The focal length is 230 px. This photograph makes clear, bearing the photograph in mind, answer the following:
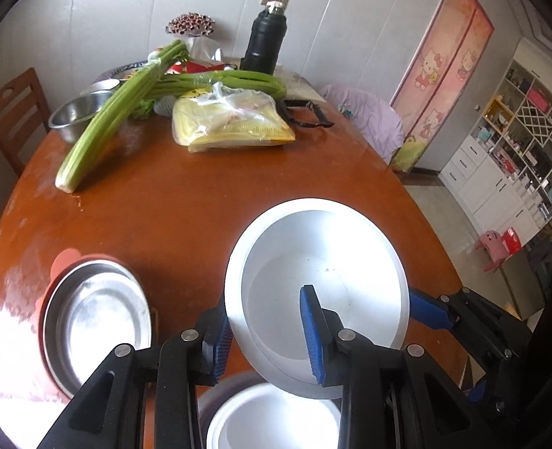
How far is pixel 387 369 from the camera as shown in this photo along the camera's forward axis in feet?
0.207

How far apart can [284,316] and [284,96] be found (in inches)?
23.73

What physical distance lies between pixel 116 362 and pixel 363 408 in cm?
8.0

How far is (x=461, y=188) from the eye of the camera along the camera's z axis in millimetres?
2234

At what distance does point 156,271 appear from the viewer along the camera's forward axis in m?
0.227

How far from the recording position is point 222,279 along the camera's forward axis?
0.243 meters

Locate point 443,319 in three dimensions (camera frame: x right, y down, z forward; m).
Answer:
(0.104, 0.058, 0.106)

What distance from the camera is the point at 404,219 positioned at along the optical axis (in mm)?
404

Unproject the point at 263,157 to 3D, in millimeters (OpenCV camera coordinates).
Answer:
(-22, -118, 397)

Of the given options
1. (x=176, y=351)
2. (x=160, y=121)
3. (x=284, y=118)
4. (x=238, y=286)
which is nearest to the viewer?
(x=176, y=351)

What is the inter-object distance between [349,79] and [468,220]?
243.8 centimetres

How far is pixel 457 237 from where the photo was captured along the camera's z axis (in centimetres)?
184.8

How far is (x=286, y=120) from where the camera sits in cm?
51.5

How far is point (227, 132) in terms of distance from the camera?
0.345 meters

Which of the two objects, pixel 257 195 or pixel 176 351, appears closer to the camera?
pixel 176 351

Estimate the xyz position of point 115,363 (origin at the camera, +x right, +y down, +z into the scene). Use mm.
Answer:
(-55, 47, 53)

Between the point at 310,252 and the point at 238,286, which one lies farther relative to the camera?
the point at 310,252

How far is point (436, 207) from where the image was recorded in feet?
6.701

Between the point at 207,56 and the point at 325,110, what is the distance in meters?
0.387

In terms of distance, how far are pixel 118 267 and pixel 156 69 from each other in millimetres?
388

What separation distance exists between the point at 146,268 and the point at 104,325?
84 mm

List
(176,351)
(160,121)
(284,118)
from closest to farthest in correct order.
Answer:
(176,351) < (160,121) < (284,118)

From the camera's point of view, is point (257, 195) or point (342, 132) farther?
point (342, 132)
